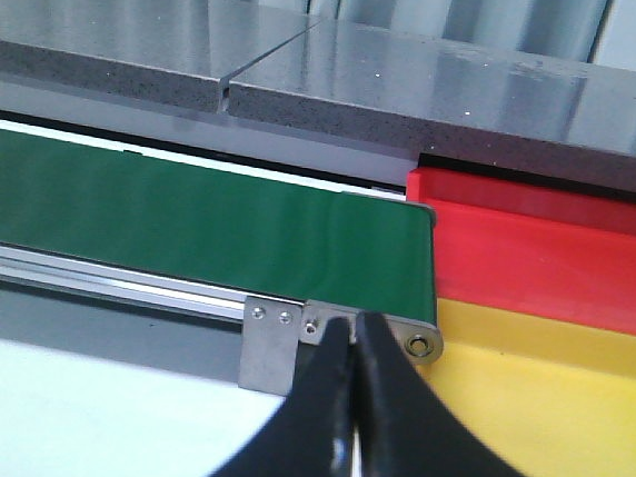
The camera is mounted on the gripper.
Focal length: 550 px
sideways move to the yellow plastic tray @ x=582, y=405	Right: 14.7 cm.
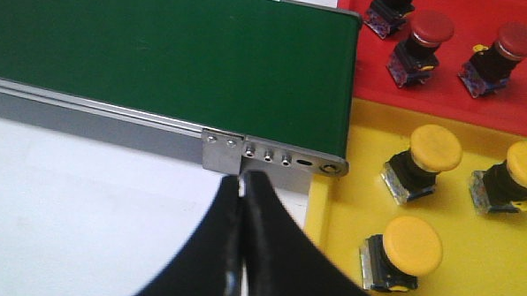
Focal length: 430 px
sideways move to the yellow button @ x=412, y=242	Right: 10.6 cm.
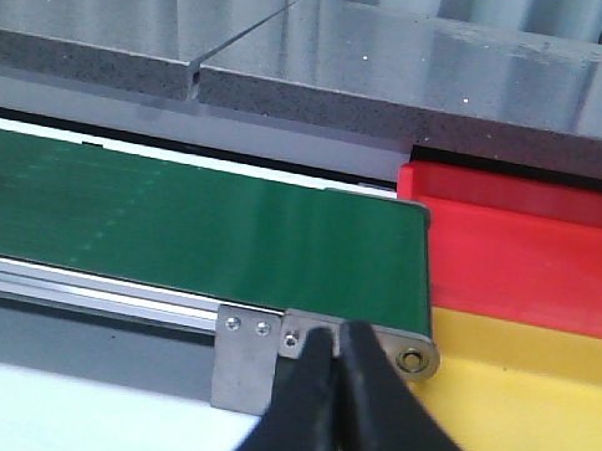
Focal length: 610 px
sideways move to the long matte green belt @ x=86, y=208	Left: 15.5 cm.
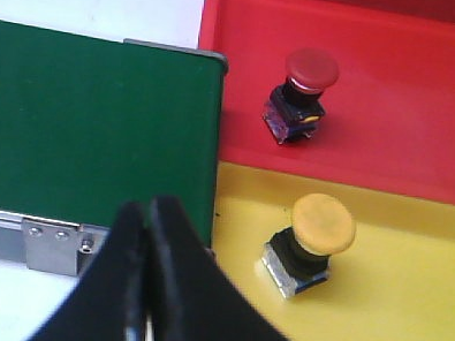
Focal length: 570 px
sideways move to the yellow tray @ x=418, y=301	Right: 18.1 cm.
